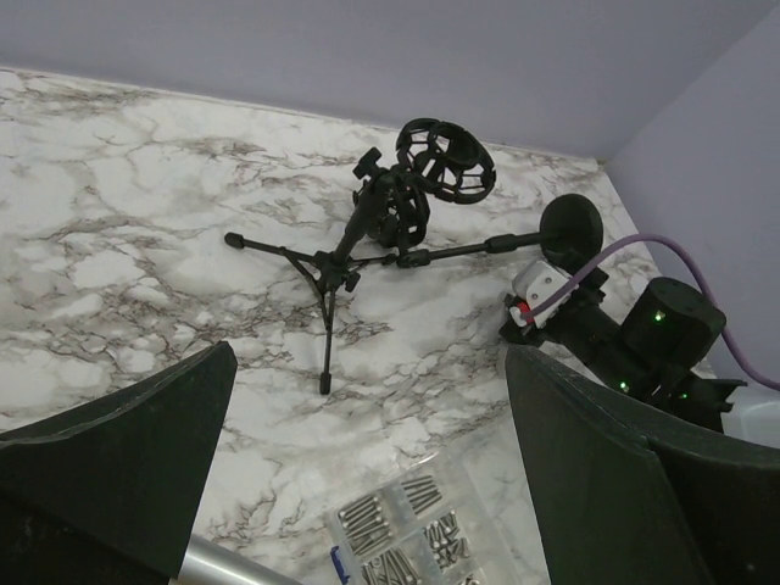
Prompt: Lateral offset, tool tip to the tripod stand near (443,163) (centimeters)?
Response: right by 5.0

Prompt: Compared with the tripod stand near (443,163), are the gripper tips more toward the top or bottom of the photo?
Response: bottom

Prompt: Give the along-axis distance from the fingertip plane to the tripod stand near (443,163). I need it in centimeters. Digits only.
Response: 27.2

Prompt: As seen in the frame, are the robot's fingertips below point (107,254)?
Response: yes

